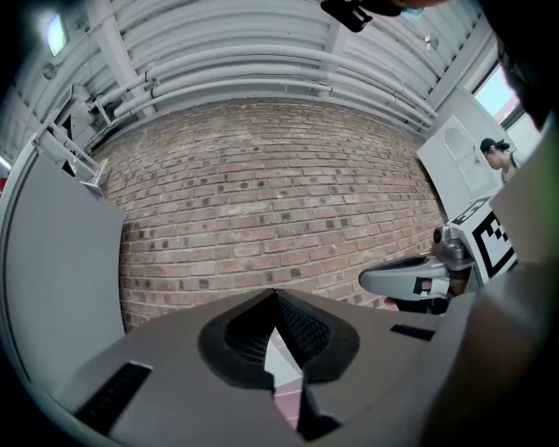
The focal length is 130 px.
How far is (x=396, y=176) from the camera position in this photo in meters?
0.761

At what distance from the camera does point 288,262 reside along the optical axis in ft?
1.693

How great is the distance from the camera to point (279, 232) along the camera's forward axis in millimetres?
549

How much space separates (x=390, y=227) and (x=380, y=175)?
14.69 inches

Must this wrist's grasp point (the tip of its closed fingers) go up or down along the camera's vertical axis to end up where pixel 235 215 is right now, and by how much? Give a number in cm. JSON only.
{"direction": "up", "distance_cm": 9.2}

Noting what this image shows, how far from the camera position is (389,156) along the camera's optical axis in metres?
0.828

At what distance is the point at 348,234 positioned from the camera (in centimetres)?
58.0

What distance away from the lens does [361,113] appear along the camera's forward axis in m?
1.019

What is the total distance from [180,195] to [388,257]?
1.108m

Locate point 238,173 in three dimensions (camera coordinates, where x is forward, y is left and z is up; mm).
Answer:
(619, 205, 254)

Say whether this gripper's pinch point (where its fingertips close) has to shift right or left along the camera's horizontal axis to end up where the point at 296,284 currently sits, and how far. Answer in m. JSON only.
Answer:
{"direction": "right", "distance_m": 0.061}

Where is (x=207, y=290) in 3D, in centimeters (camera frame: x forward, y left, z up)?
(45.1, 28.2, -26.2)

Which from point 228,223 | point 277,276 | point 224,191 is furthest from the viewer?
point 224,191

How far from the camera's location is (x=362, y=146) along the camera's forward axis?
0.807 m

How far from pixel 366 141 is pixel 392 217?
2.133 ft

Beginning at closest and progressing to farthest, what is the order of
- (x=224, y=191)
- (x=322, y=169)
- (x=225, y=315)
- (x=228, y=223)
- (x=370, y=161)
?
(x=225, y=315) < (x=228, y=223) < (x=224, y=191) < (x=322, y=169) < (x=370, y=161)

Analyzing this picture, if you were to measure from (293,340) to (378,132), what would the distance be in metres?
1.606

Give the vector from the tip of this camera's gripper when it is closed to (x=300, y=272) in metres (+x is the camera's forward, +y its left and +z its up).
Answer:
(0.399, -0.076, -0.143)

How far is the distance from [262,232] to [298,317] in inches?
18.78

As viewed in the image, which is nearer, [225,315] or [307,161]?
[225,315]

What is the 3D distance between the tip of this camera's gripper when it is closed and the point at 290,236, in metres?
0.443

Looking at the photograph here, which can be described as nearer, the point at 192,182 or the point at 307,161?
the point at 192,182

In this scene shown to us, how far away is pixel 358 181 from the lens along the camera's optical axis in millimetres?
687

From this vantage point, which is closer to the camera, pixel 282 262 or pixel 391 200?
pixel 282 262

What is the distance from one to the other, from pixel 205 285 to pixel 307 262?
1.379 ft

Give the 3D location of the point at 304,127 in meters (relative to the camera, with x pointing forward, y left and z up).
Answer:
(0.792, -0.177, 0.680)

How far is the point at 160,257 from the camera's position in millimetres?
461
